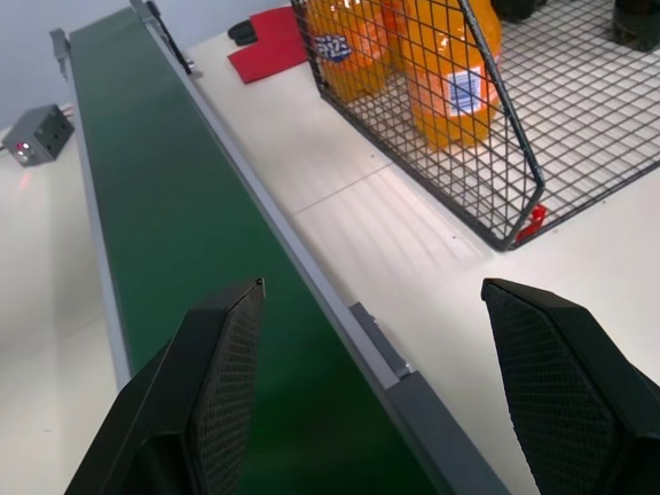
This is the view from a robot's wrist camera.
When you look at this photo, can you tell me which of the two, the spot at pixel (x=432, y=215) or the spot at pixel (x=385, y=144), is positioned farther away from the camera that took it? spot at pixel (x=385, y=144)
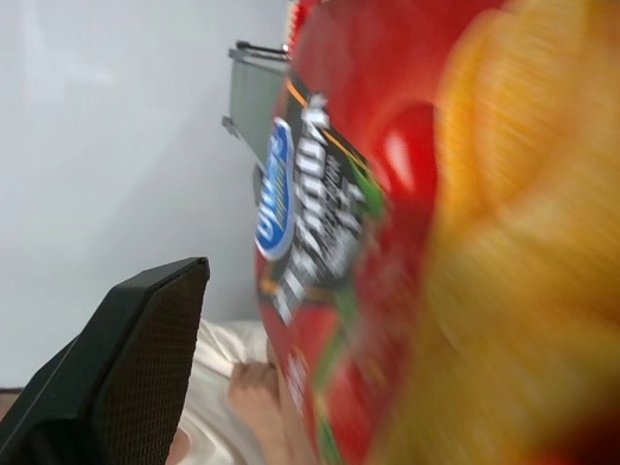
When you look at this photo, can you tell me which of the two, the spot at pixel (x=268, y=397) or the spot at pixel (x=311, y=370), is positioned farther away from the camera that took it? spot at pixel (x=268, y=397)
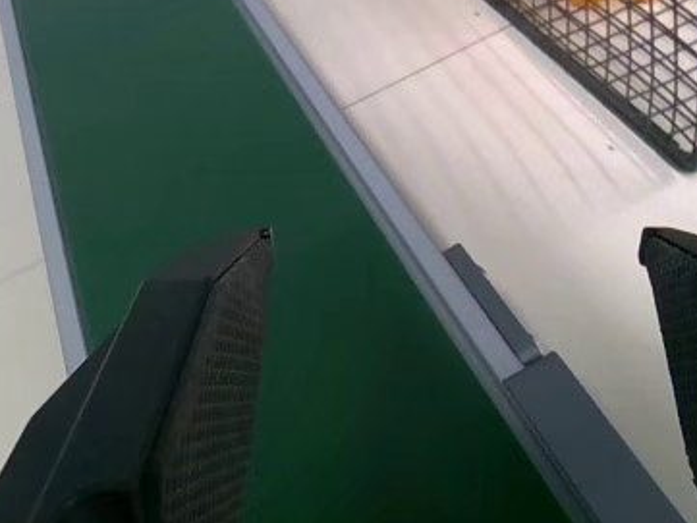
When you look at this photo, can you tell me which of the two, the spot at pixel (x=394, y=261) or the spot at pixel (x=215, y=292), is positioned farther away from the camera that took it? spot at pixel (x=394, y=261)
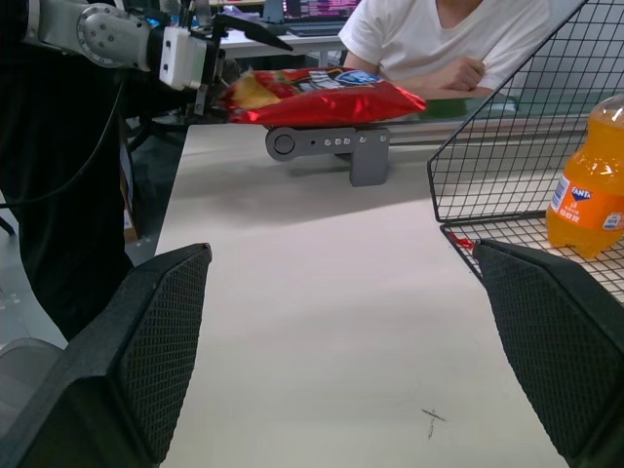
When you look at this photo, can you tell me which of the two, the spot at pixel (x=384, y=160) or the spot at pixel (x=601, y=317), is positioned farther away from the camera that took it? spot at pixel (x=384, y=160)
